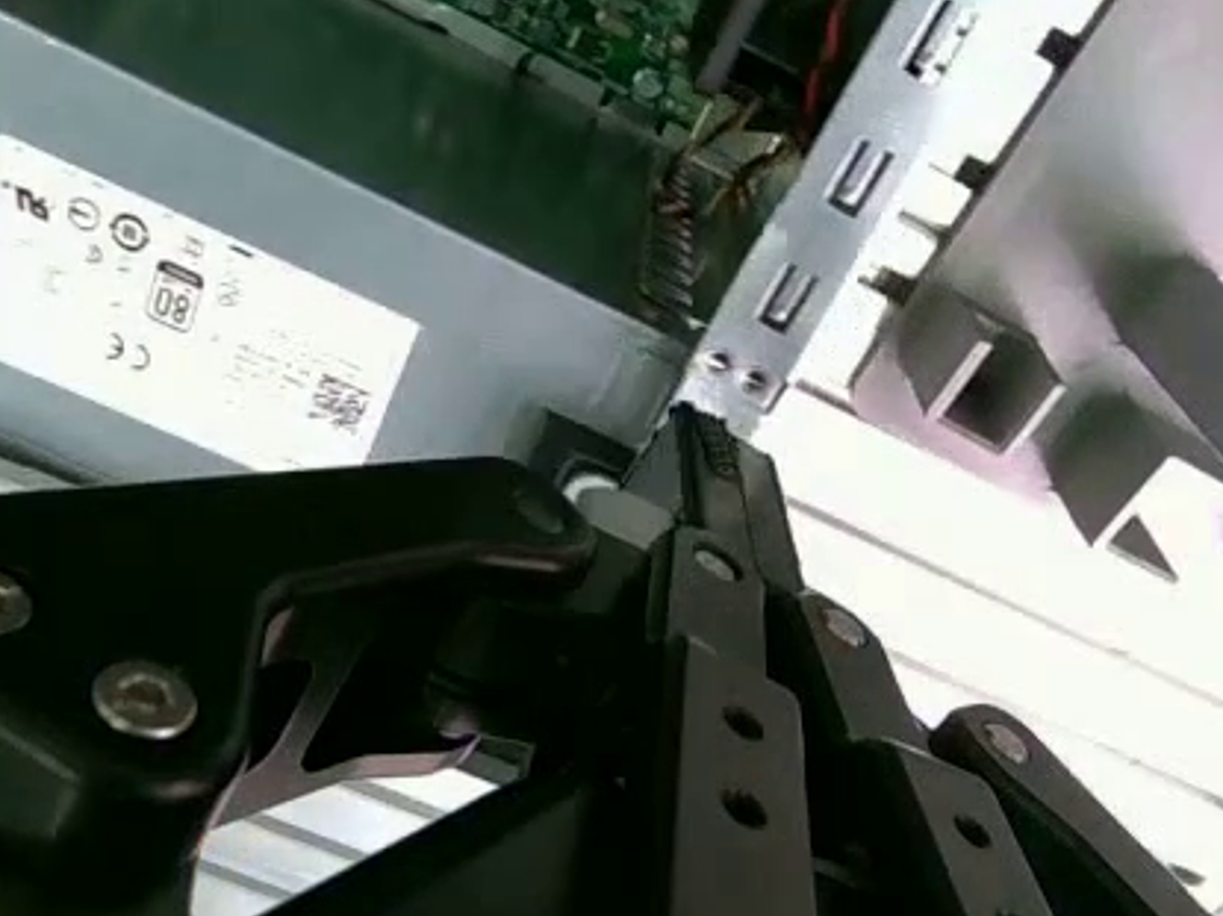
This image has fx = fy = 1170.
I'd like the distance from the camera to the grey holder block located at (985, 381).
Estimated at 356 mm.
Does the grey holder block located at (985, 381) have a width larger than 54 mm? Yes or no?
No
